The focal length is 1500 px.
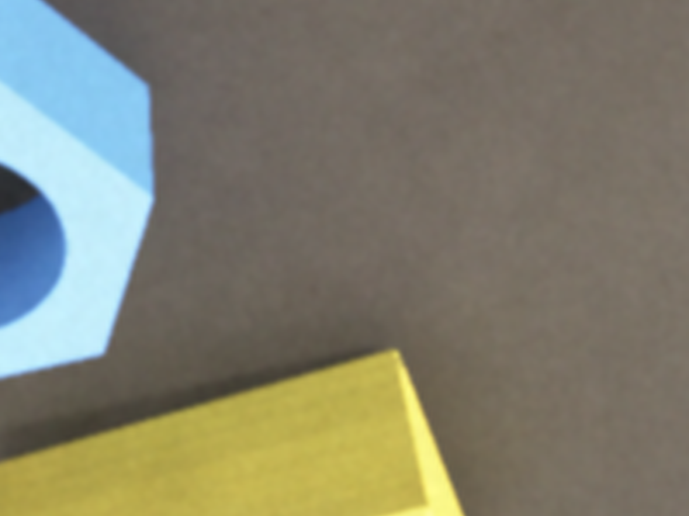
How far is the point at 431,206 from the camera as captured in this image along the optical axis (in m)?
0.15

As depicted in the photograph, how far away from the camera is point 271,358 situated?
163mm

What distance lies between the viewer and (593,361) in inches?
6.64

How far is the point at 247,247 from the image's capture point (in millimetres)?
152

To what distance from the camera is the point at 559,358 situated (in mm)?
168

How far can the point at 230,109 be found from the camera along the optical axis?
14.1cm

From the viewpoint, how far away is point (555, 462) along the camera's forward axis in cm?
17.9

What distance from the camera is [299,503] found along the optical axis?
15.0 cm

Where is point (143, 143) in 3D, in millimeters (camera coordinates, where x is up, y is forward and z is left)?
(10, 130, 17)

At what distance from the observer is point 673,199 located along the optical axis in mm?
155

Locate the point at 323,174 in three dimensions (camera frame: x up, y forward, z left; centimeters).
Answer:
(0.8, 14.7, 0.2)
